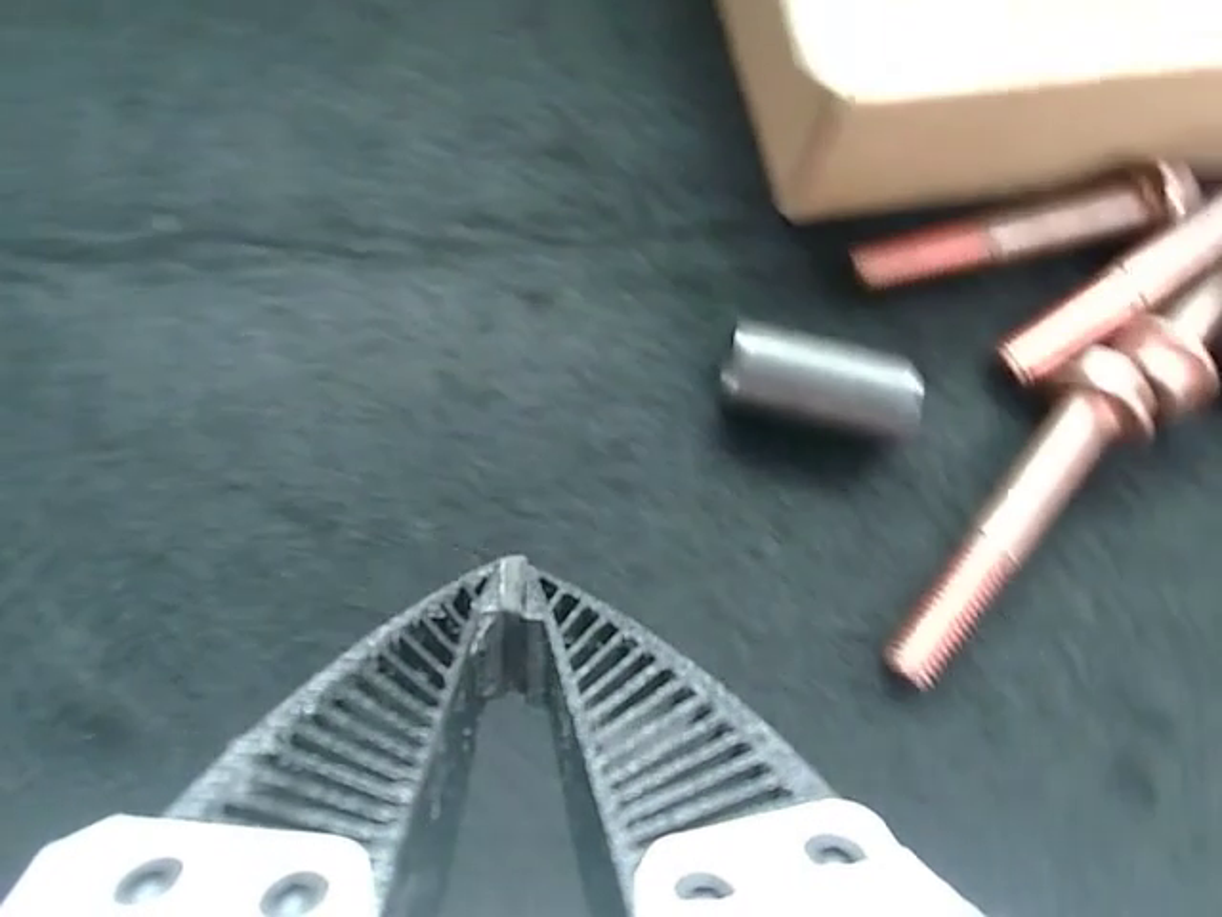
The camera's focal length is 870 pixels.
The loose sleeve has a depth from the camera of 150 mm.
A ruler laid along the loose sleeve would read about 36 mm.
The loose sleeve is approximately 15 mm in width.
